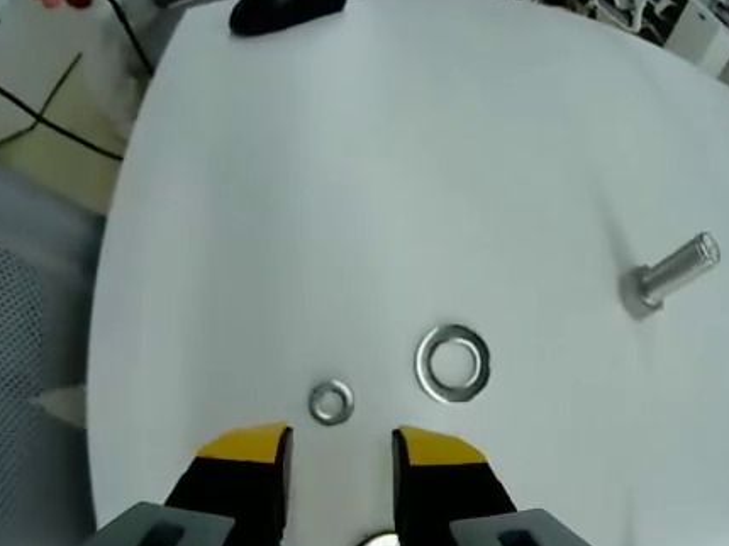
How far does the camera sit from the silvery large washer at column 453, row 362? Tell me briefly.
Somewhere near 15.2 cm.
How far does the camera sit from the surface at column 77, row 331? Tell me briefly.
Somewhere near 14.8 cm.
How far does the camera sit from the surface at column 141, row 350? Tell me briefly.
Somewhere near 14.6 cm.
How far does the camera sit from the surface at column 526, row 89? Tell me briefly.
Somewhere near 23.6 cm.
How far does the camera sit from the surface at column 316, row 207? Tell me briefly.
Somewhere near 18.0 cm.
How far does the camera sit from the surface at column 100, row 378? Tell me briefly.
Somewhere near 13.8 cm.
